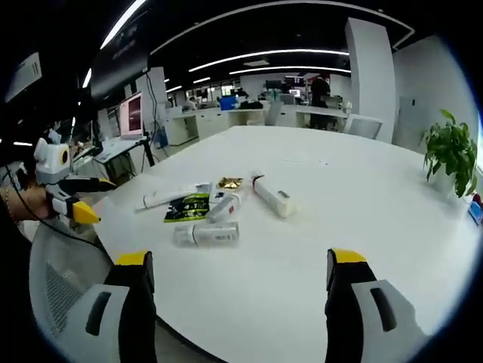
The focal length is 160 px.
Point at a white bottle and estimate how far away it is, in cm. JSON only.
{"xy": [279, 200], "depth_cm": 31.8}
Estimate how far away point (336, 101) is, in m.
3.02
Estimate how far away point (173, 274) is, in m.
0.23
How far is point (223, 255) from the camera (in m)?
0.26
